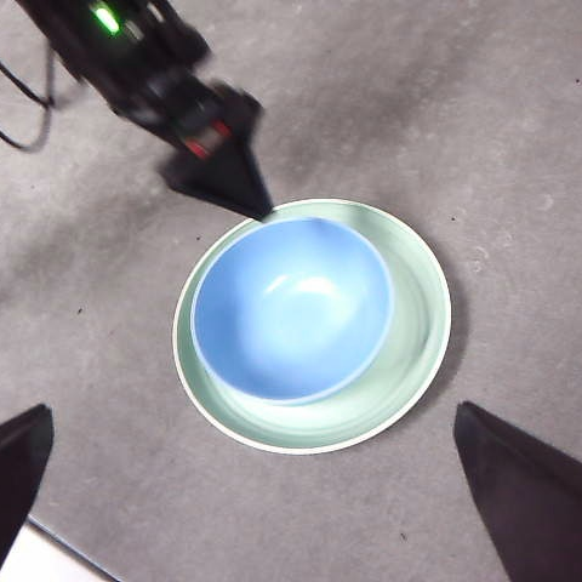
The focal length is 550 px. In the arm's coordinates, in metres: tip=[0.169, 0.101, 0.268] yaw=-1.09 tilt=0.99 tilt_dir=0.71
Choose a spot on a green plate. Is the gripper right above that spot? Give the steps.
Green plate: pixel (338, 421)
Where the gripper would land: (390, 565)
Gap right in the picture ≈ -0.021 m
Gap up in the picture ≈ 0.084 m
Picture right, in the arm's axes = (cos(yaw), sin(yaw)) = (cos(-1.09), sin(-1.09)) = (0.462, -0.887)
Picture up, in the arm's axes = (-sin(yaw), cos(yaw)) = (0.887, 0.462)
Move = gap right × picture right + gap up × picture up = -0.021 × (0.462, -0.887) + 0.084 × (0.887, 0.462) = (0.065, 0.057) m
New position = tip + move = (0.169, 0.101) + (0.065, 0.057) = (0.234, 0.158) m
Length of the move = √(0.065² + 0.057²) = 0.086 m
Lined up (within 0.02 m)? 0.086 ≥ 0.02, so no
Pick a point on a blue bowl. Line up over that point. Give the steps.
Blue bowl: pixel (290, 318)
Where the gripper would land: (390, 565)
Gap right in the picture ≈ -0.051 m
Gap up in the picture ≈ 0.168 m
Picture right, in the arm's axes = (cos(yaw), sin(yaw)) = (cos(-1.09), sin(-1.09)) = (0.462, -0.887)
Picture up, in the arm's axes = (-sin(yaw), cos(yaw)) = (0.887, 0.462)
Move = gap right × picture right + gap up × picture up = -0.051 × (0.462, -0.887) + 0.168 × (0.887, 0.462) = (0.125, 0.123) m
New position = tip + move = (0.169, 0.101) + (0.125, 0.123) = (0.294, 0.224) m
Length of the move = √(0.125² + 0.123²) = 0.175 m
Lined up already (within 0.02 m)? 0.175 ≥ 0.02, so no
